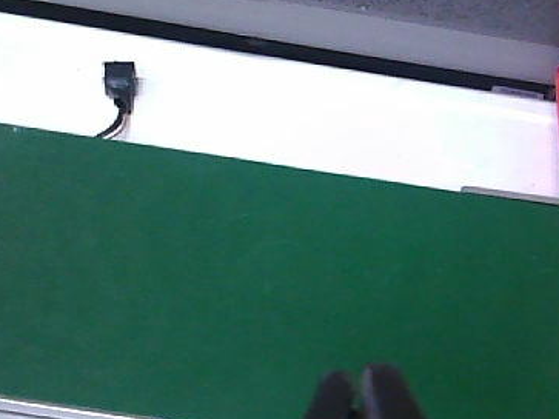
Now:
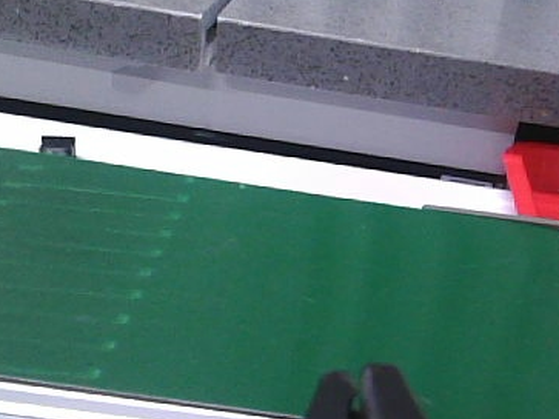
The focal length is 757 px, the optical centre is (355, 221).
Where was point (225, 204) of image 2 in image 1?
[277, 194]
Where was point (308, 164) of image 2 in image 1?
[359, 76]
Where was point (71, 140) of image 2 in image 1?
[131, 66]
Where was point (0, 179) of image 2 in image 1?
[75, 173]
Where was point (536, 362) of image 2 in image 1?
[548, 379]
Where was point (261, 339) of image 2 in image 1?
[308, 360]
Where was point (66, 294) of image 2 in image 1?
[144, 314]
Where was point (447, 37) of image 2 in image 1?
out of view
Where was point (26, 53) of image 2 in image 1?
out of view
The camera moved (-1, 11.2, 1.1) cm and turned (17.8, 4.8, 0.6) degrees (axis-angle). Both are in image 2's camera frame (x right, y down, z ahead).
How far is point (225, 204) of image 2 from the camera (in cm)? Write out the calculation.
In image 1: (277, 194)
Lens distortion: small
Without the rotation = (277, 194) rotated by (-17.8, -4.8, -0.6) degrees = (208, 437)
Disparity in y = 437 - 204 = 233 px
Pixels from centre = 437 - 221 = 216 px
Depth = (focal length · move down - pixels from centre · move ahead) / disparity = (757 · 11.2 - 216 · 1.1) / 233 = (8478.4 - 237.6) / 233 = 8240.8 / 233 = 35.4 cm
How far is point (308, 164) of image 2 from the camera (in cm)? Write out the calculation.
In image 1: (359, 76)
Lens distortion: small
Without the rotation = (359, 76) rotated by (-17.8, -4.8, -0.6) degrees = (295, 314)
Disparity in y = 314 - 164 = 150 px
Pixels from centre = 314 - 221 = 93 px
Depth = (focal length · move down - pixels from centre · move ahead) / disparity = (757 · 11.2 - 93 · 1.1) / 150 = (8478.4 - 102.3) / 150 = 8376.1 / 150 = 55.8 cm
